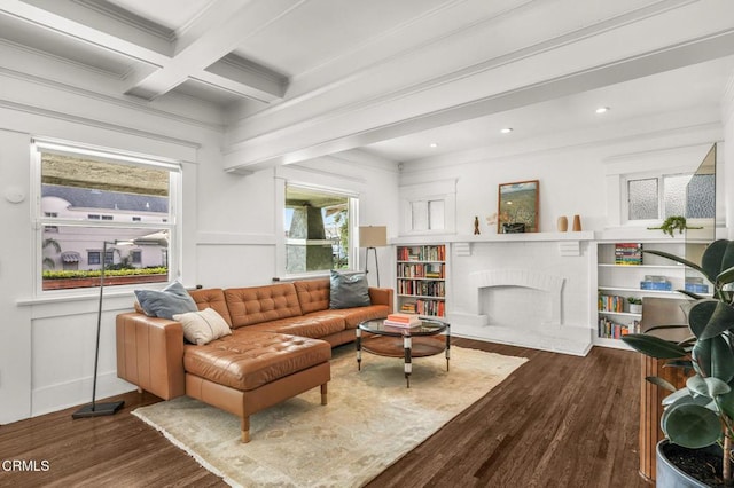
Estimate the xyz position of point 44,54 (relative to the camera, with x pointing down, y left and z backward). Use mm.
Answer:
(-1468, 2497, -2922)

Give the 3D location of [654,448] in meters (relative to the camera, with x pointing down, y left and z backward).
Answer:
(1.10, -1.55, -2.03)

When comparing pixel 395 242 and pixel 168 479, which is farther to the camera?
pixel 395 242

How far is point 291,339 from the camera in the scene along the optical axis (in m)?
3.04

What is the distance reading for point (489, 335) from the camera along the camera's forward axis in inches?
202

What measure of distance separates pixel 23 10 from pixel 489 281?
5.35m

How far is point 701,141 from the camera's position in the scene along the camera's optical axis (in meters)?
4.18

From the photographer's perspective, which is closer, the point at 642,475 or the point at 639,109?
the point at 642,475

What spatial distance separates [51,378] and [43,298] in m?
0.63

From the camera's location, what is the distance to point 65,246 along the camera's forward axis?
315 cm

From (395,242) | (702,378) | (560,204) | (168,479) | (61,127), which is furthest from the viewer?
(395,242)

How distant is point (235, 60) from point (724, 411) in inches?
138

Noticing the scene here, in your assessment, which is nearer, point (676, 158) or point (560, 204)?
point (676, 158)

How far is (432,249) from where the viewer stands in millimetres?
6086

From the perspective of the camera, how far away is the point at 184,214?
150 inches

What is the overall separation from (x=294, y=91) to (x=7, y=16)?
191cm

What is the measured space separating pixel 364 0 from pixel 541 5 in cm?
104

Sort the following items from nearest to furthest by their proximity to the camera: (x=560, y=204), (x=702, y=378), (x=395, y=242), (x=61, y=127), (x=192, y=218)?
1. (x=702, y=378)
2. (x=61, y=127)
3. (x=192, y=218)
4. (x=560, y=204)
5. (x=395, y=242)

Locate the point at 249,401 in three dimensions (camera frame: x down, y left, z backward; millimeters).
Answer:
(996, 743, -2387)

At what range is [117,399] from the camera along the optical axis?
3188 millimetres

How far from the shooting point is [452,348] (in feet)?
15.0

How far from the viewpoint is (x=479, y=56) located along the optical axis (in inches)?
92.3

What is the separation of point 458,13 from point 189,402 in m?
3.42
